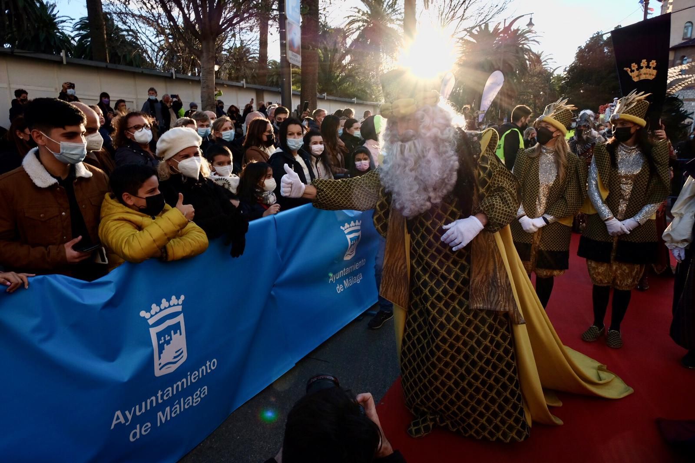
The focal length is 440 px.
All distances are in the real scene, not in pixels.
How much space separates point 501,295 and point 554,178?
1873mm

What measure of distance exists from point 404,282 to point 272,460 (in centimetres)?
151

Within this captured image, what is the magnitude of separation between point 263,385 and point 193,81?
537 inches

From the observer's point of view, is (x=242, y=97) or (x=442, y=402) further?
(x=242, y=97)

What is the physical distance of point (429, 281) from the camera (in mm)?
2539

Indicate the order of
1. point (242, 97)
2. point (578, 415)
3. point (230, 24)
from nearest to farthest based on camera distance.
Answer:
point (578, 415), point (230, 24), point (242, 97)

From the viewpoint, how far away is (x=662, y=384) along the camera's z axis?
3.21 m

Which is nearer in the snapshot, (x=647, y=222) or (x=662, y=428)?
(x=662, y=428)

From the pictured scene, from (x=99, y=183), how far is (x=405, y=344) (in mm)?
2051

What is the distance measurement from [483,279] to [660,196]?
2.16 m

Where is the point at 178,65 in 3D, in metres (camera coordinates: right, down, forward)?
(-8.91, -8.73, 23.17)

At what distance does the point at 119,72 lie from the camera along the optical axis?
12.1 m

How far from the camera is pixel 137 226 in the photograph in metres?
2.28

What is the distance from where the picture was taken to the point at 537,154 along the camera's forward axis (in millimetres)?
3863

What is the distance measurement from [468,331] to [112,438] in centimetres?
190

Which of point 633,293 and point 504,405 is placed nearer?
point 504,405

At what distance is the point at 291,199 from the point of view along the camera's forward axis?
12.5 feet

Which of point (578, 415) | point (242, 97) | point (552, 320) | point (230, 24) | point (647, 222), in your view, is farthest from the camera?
point (242, 97)

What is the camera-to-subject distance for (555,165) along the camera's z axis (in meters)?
3.79

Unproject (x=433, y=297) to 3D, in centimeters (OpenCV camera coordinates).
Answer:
(49, 38, 252)

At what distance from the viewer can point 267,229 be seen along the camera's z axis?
123 inches

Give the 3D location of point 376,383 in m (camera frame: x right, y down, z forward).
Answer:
(0.21, 1.13, 3.27)

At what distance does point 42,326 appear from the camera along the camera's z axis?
1929mm
